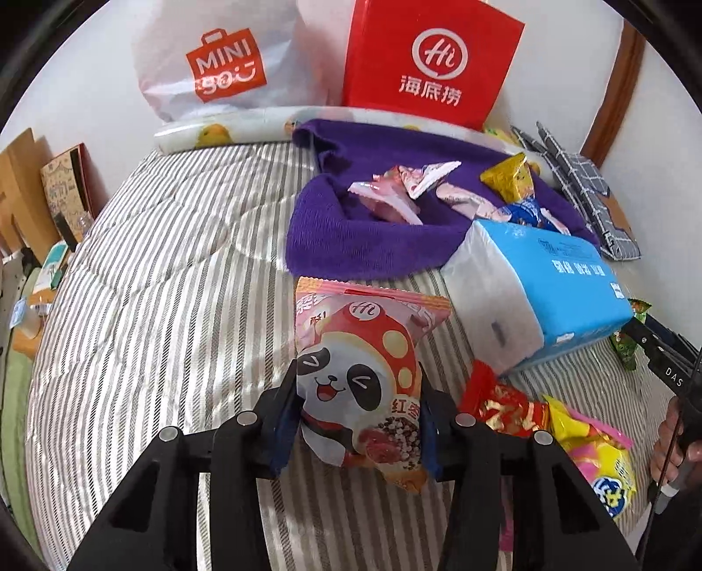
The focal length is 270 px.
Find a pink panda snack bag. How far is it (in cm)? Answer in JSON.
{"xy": [356, 336], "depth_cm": 8.3}
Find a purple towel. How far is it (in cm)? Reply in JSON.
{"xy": [334, 236], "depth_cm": 15.3}
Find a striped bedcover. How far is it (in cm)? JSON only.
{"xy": [171, 319], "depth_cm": 13.6}
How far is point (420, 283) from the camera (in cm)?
18.4
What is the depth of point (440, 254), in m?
0.17
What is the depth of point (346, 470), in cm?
10.7
